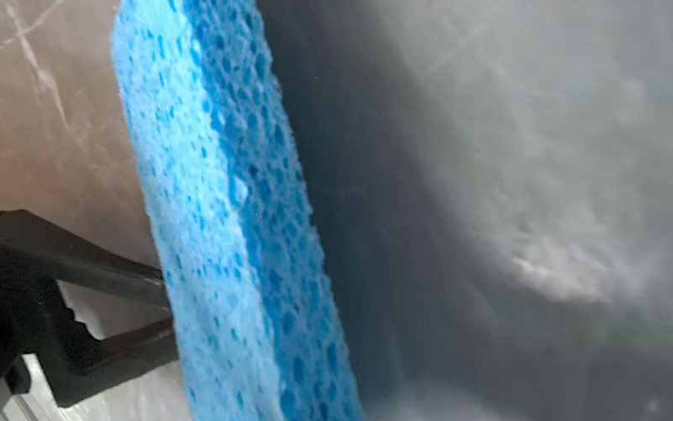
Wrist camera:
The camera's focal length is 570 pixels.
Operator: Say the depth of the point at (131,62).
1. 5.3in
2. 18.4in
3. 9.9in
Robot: 1. 5.3in
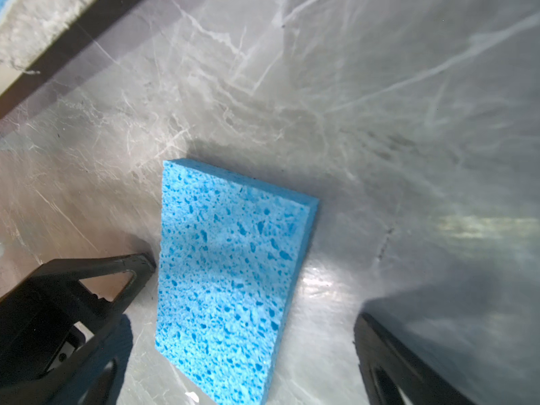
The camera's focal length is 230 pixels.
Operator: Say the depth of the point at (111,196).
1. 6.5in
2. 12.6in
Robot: 1. 6.5in
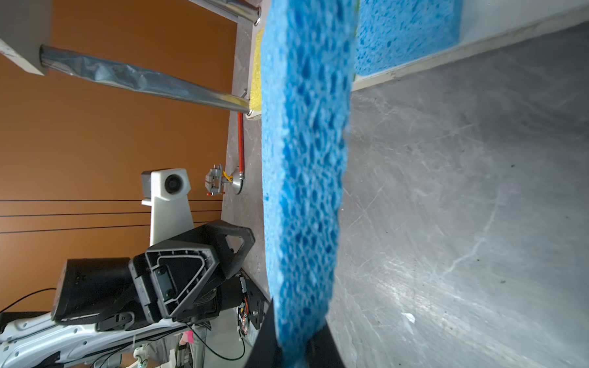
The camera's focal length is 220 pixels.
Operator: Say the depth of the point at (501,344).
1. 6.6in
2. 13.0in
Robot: 1. 6.6in
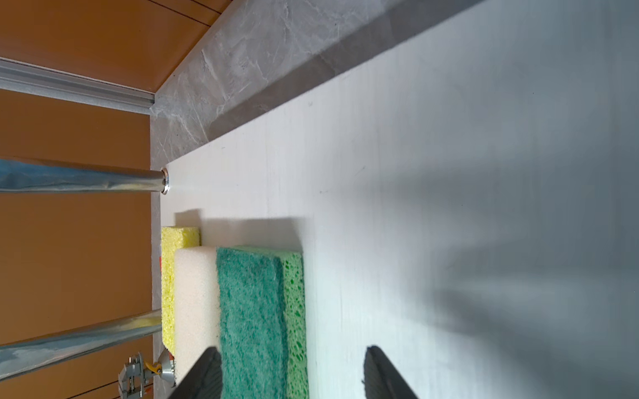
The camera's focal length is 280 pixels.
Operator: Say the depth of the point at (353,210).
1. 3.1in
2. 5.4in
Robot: 2. 5.4in
